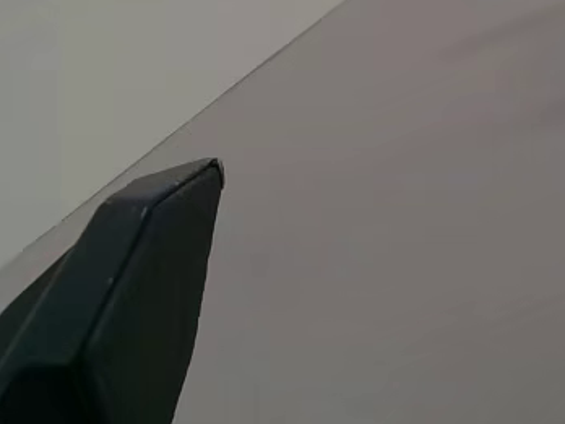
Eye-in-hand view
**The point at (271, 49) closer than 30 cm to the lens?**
No.

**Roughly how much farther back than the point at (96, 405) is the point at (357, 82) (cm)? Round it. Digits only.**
33

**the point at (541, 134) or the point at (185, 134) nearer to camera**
point at (541, 134)

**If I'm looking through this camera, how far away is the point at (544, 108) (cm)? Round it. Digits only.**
34

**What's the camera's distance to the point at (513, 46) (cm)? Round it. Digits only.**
39

